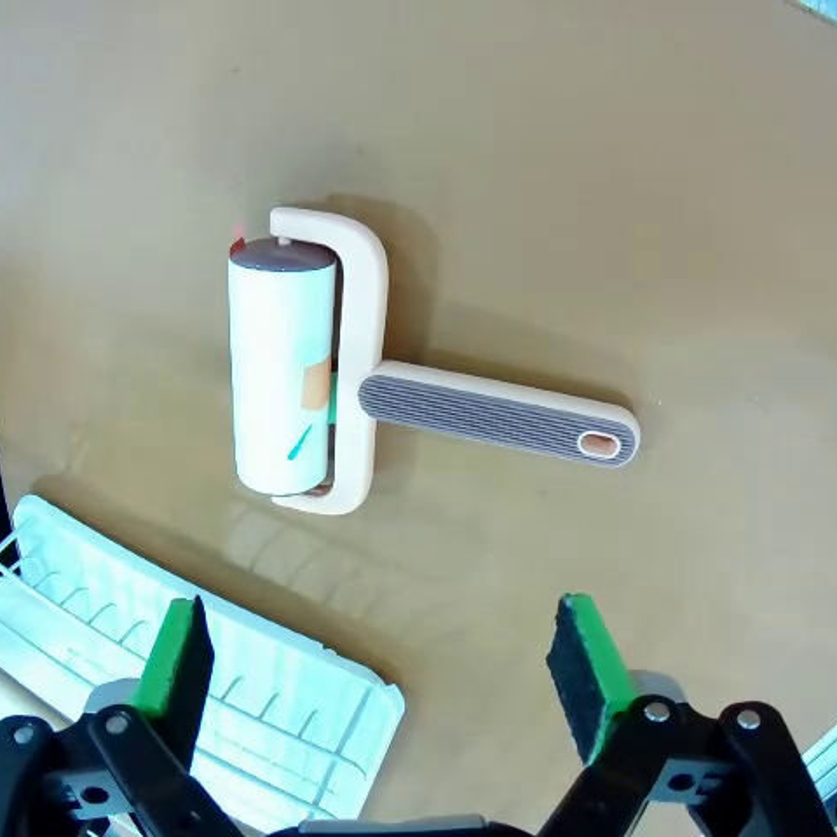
Query: In the real world, how long is the roll?
A: 0.104 m
B: 0.183 m
Result: A: 0.104 m
Query: Tell me how wide the roll is.
A: 0.081 m
B: 0.018 m
C: 0.038 m
Result: C: 0.038 m
Query: Tell me how far into the scene the roll sits, measured from the camera.
A: 0.112 m
B: 0.211 m
Result: B: 0.211 m
